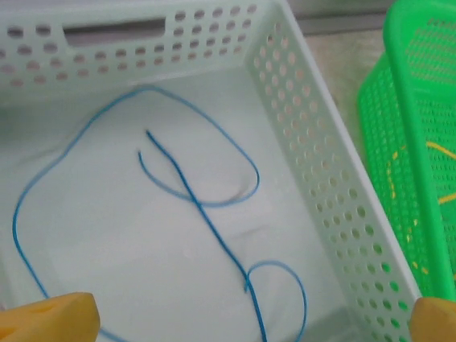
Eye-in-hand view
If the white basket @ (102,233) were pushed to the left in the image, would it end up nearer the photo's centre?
No.
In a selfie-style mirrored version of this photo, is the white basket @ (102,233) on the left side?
No.
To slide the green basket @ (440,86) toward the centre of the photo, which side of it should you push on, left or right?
Right.
